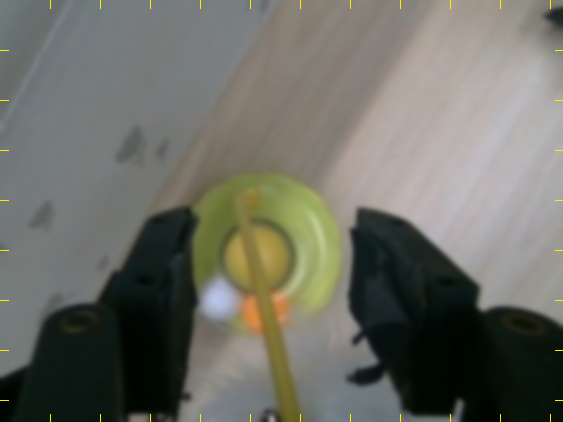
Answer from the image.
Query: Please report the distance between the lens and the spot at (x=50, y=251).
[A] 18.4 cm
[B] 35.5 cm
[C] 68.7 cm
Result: A
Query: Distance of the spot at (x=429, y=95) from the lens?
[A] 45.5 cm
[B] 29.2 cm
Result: B
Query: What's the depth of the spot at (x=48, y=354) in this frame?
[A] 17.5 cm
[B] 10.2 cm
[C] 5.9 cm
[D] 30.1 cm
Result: C
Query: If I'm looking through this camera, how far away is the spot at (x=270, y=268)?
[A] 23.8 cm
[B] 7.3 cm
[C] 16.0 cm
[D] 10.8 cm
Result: A
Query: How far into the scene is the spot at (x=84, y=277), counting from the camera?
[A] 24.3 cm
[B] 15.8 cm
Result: A
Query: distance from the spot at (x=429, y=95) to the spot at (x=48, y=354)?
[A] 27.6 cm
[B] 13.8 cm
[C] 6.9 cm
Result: A
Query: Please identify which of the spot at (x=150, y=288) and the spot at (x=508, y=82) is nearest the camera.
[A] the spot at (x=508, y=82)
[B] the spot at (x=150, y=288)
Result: B
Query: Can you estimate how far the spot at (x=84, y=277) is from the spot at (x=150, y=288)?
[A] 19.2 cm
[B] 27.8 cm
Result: A
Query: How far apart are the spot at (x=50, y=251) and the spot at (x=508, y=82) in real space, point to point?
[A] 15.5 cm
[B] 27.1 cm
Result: B
